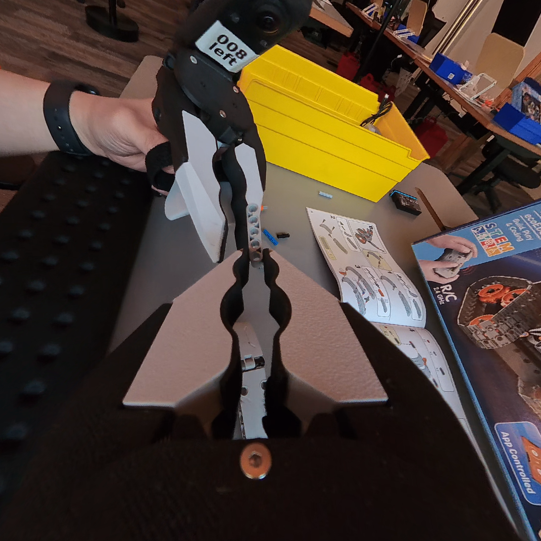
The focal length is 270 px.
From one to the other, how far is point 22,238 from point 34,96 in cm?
13.4

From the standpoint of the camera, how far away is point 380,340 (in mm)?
81

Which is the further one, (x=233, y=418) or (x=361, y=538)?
(x=233, y=418)

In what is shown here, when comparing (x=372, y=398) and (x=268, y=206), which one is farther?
(x=268, y=206)

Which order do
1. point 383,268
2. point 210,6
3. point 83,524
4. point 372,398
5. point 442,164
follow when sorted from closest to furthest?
point 83,524 → point 372,398 → point 210,6 → point 383,268 → point 442,164

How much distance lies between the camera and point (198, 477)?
0.153 ft

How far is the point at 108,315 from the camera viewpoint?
0.187m

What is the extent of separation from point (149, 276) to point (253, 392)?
0.134 metres

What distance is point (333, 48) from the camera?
475.4 cm

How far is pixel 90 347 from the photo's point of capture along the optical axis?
16.7 centimetres

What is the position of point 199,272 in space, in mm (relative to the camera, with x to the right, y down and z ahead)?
(-69, 2, 255)

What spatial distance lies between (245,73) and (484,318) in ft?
1.690

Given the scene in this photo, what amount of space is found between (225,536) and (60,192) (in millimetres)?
275

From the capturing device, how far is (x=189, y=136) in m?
0.174

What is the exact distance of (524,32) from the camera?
170.3cm

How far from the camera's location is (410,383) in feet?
0.227

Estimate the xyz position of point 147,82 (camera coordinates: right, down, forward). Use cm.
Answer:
(-20.3, -30.7, 43.3)

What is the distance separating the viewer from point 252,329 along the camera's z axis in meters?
0.211

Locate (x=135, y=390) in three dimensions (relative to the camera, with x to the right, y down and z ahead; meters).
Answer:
(-0.034, 0.030, 0.065)

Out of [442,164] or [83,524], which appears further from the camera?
[442,164]

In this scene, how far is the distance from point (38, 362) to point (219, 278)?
132mm

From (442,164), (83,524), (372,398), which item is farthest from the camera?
(442,164)

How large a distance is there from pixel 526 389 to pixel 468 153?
3.669 metres
